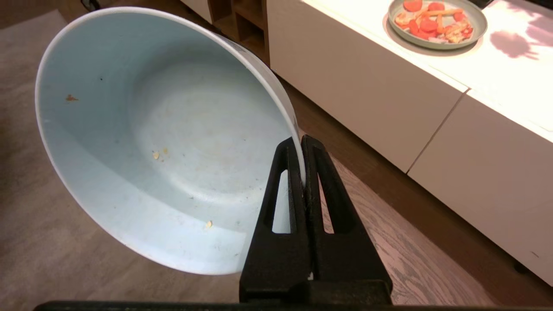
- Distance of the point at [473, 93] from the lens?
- Depth: 19.8 in.
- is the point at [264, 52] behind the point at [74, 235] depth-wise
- Yes.
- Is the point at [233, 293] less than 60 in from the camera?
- Yes.
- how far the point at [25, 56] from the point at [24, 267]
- Approximately 40.0 in.
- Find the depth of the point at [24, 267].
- The depth is 29.8 in.
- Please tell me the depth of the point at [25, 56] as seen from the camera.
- Around 49.5 in.
